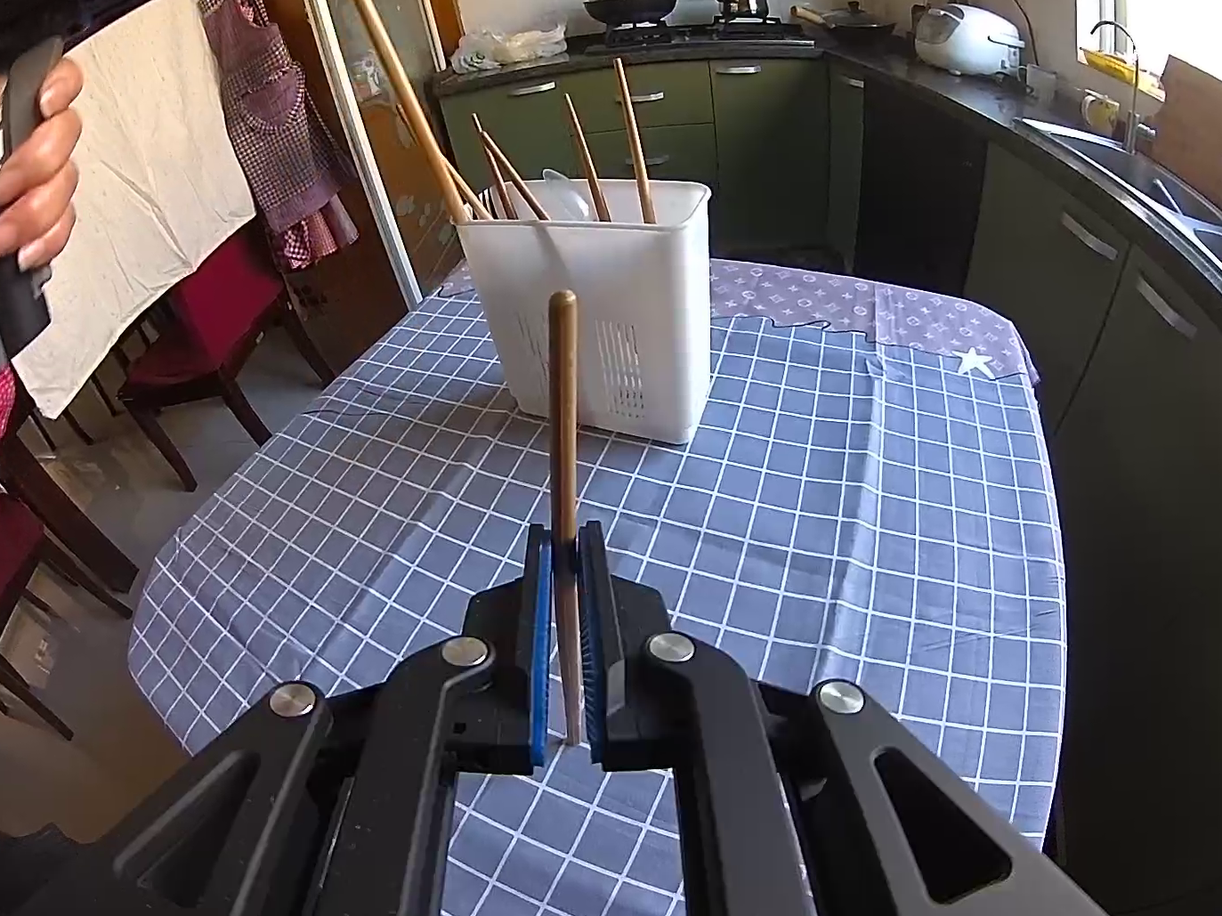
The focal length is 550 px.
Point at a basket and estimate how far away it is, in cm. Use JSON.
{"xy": [636, 277], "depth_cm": 27.3}
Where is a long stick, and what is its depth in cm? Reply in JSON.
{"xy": [562, 478], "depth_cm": 11.4}
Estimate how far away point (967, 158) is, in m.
0.754
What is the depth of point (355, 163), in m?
1.162
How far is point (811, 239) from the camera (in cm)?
178.4
